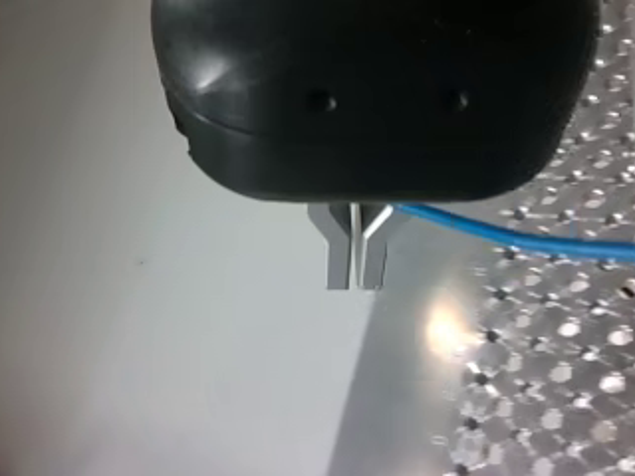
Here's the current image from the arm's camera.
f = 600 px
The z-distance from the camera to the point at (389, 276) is 0.31 metres.
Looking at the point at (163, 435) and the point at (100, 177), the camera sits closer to the point at (163, 435).
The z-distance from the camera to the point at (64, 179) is 1.62 metres.
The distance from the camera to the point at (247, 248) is 1.23 metres.
